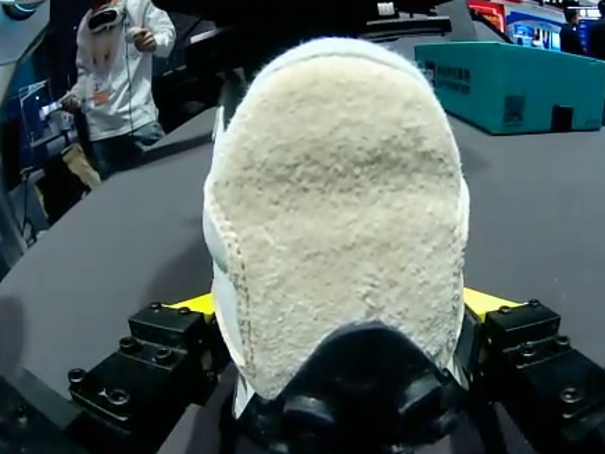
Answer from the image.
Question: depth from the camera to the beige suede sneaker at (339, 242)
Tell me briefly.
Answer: 2.4in.

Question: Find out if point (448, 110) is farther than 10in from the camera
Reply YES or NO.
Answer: YES.

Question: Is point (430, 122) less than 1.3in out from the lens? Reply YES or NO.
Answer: NO.

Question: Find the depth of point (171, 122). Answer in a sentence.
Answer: That's 94.2in.

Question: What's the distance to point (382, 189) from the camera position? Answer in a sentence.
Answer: The camera is 2.3in from point (382, 189).

